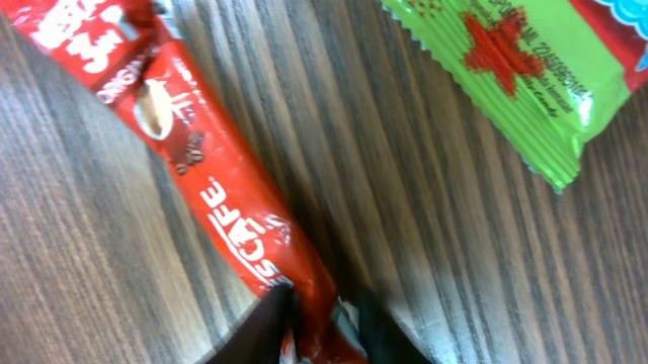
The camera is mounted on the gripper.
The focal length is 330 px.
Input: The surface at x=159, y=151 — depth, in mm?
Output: It's 91 millimetres away.
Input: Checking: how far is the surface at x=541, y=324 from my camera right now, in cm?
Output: Somewhere near 9.4 centimetres.
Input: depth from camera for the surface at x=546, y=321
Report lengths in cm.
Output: Roughly 9.4 centimetres from the viewpoint.
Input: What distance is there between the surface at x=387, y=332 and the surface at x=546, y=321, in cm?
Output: ~6.0 centimetres
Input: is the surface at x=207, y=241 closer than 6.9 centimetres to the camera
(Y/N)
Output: N
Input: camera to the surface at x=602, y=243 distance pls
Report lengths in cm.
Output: Around 8.9 centimetres.
